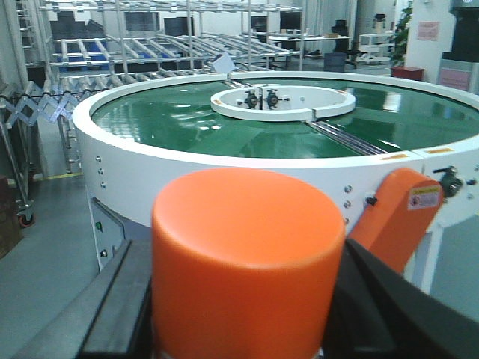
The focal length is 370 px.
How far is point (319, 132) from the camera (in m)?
1.261
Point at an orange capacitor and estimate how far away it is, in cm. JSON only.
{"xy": [248, 239], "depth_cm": 8.0}
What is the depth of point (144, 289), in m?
0.090
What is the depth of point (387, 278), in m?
0.092
